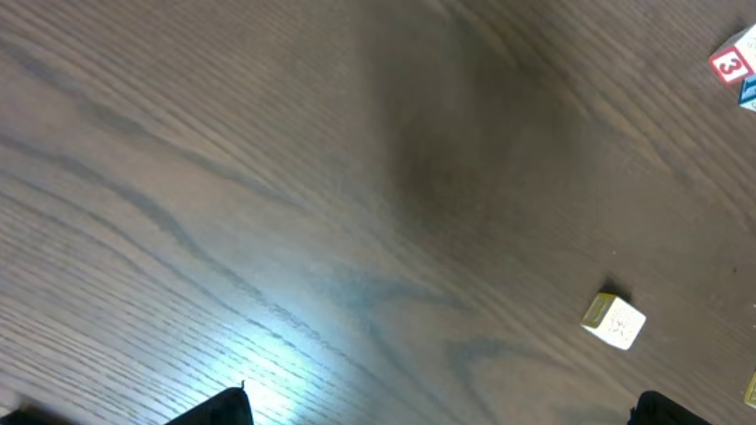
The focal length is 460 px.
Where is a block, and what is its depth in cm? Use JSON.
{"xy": [612, 320], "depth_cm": 34.0}
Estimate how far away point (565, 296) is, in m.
0.364
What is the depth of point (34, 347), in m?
0.296
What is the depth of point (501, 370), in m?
0.354
